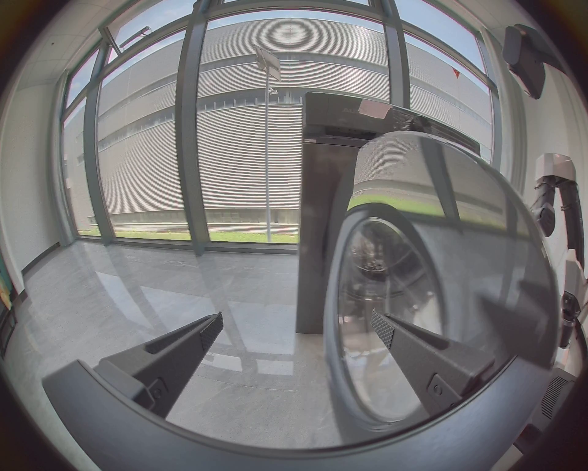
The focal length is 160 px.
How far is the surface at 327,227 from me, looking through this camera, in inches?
That's 16.2 inches.

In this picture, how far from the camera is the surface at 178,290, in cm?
Around 82.1 centimetres.

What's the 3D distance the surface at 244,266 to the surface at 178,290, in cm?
Approximately 46.5 centimetres.

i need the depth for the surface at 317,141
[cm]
Maybe 32.6 centimetres.

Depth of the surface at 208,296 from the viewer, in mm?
The camera is 813 millimetres from the surface at 208,296.

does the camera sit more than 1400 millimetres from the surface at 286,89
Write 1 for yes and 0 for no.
0

